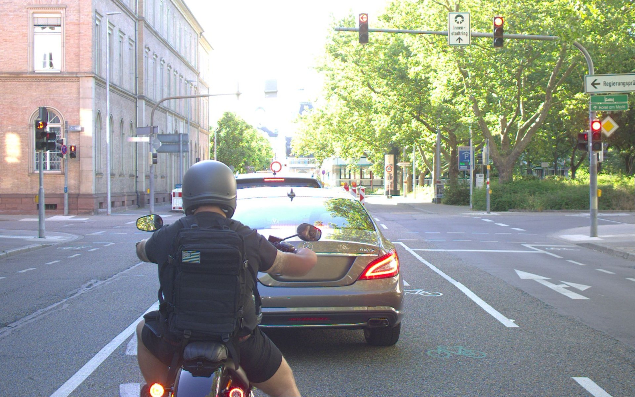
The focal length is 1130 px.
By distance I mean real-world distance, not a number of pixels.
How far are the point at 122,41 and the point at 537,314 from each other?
43351 mm

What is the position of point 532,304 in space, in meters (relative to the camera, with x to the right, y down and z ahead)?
(2.69, 1.36, 14.04)

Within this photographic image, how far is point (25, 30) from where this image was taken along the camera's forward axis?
48.3m

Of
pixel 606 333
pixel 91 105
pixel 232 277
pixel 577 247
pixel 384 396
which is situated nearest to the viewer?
pixel 232 277

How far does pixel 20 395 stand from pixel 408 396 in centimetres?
279

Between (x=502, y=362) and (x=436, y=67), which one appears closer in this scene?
(x=502, y=362)

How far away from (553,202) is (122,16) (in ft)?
72.4

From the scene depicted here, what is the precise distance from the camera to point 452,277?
1766cm

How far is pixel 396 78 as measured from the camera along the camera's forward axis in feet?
233

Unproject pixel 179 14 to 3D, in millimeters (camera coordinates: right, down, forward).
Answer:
(-8731, -11493, 72924)

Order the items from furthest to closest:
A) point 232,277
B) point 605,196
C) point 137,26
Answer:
point 137,26 > point 605,196 > point 232,277

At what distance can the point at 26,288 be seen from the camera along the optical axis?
1640 centimetres

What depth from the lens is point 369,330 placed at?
9752 millimetres

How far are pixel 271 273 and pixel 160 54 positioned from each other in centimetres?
5971

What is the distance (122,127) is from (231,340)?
49.9 m

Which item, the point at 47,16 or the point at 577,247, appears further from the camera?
the point at 47,16

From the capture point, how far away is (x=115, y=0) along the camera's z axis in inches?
2025

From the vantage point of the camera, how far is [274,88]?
51821mm

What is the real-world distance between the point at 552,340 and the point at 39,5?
134 ft

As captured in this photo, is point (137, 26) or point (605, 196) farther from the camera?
point (137, 26)

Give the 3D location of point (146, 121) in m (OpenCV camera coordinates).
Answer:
(-9.03, -3.87, 60.37)

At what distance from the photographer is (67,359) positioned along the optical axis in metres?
9.70

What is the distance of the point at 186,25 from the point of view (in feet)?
251
